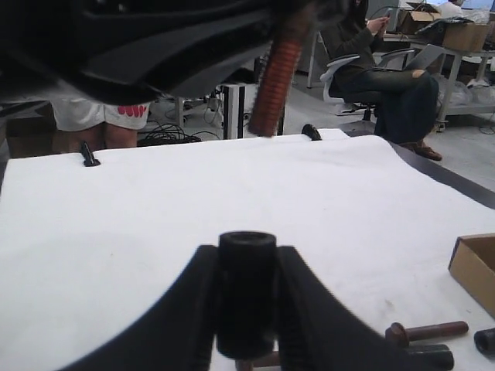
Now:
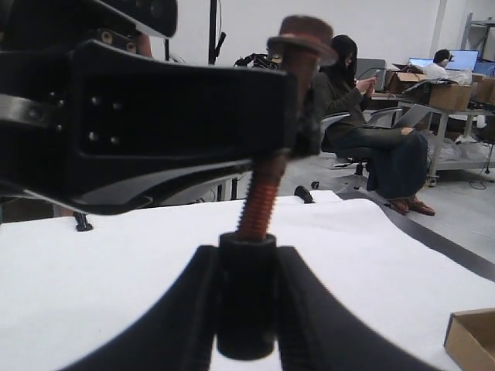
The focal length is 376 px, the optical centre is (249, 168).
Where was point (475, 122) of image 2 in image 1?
[489, 65]
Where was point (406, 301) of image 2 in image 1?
[412, 229]
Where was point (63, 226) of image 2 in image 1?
[68, 161]
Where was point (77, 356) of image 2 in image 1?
[91, 276]
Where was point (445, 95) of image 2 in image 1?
[460, 35]
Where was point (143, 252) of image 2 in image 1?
[151, 185]
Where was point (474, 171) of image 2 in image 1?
[484, 115]
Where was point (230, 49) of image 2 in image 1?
out of view
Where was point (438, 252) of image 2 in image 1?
[446, 185]
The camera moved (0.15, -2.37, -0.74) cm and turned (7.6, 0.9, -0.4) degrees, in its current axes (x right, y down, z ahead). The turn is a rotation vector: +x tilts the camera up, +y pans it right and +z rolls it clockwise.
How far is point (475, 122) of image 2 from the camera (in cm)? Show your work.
Match in image 1: (489, 65)
Lens distortion: small
Without the rotation = (489, 65) rotated by (-7.6, -0.9, 0.4) degrees = (475, 119)
Disparity in y = 119 − 122 = -3 px, too small to triangulate
Estimated depth ≈ 358.2 cm
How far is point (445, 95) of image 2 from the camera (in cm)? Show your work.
Match in image 1: (460, 35)
Lens distortion: small
Without the rotation = (460, 35) rotated by (-7.6, -0.9, 0.4) degrees = (446, 91)
Disparity in y = 91 − 95 = -4 px, too small to triangulate
Estimated depth ≈ 297.0 cm
